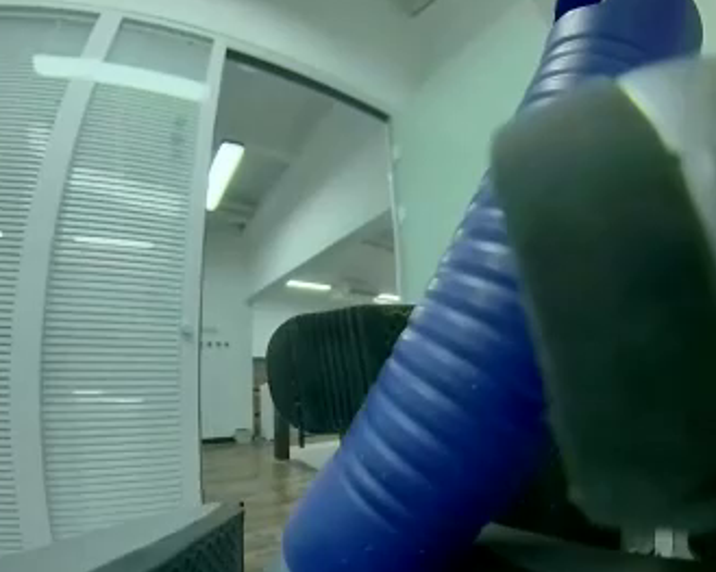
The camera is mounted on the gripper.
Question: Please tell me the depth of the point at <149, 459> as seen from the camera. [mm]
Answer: About 730 millimeters from the camera.

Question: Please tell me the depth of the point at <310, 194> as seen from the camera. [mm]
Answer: About 3396 millimeters from the camera.

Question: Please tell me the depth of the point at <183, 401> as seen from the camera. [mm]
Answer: About 837 millimeters from the camera.

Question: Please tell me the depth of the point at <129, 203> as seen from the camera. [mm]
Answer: About 866 millimeters from the camera.

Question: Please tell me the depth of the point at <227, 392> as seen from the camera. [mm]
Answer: About 3953 millimeters from the camera.

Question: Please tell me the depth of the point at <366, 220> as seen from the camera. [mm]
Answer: About 2521 millimeters from the camera.

